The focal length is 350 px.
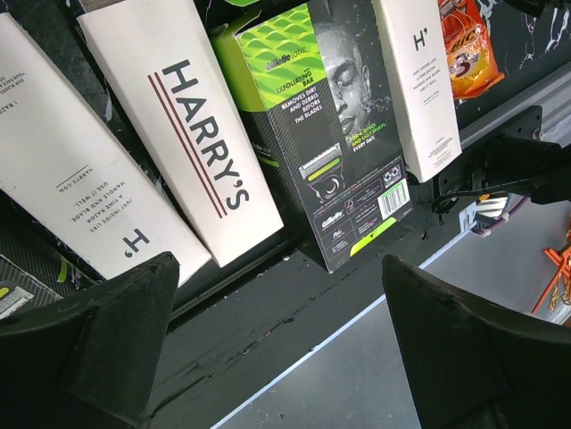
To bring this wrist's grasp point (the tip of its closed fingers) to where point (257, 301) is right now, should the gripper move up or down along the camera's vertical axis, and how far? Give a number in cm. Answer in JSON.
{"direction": "down", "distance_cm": 5.6}

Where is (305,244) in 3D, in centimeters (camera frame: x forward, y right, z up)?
(28.2, 1.5, -2.1)

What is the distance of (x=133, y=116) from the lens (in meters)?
0.192

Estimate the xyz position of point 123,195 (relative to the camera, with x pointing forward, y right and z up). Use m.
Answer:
(0.196, -0.093, 0.013)

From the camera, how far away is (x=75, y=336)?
0.075 metres

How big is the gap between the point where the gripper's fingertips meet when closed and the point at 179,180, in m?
0.099

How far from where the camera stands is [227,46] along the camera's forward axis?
19.2 centimetres

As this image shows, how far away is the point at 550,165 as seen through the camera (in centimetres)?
34.1

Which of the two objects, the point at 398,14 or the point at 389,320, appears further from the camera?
the point at 389,320

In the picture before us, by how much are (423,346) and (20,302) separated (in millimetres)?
186

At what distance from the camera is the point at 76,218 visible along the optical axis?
0.613 feet

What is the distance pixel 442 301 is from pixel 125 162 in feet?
0.567

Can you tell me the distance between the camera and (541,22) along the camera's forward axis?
1.316ft

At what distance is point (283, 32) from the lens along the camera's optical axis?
7.65 inches

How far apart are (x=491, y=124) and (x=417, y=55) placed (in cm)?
19.0

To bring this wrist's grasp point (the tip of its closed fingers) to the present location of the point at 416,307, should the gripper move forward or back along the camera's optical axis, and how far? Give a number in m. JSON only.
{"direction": "back", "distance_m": 0.035}

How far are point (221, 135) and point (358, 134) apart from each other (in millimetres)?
96

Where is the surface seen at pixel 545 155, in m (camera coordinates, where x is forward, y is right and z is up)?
(0.356, 0.268, 0.064)

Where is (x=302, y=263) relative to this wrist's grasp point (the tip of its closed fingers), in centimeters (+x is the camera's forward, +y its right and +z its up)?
(17.6, 1.6, -2.3)

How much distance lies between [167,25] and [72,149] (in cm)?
8.2

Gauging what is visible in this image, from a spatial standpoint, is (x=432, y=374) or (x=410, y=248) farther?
(x=410, y=248)

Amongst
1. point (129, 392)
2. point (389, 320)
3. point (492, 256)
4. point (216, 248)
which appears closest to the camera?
point (129, 392)

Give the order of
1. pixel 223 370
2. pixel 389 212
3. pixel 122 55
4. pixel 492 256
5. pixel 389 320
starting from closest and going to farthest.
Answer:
1. pixel 122 55
2. pixel 389 212
3. pixel 223 370
4. pixel 389 320
5. pixel 492 256

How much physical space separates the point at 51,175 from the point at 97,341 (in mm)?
129

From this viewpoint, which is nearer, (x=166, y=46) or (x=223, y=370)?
(x=166, y=46)

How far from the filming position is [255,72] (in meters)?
0.193

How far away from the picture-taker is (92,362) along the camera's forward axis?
8.2 centimetres
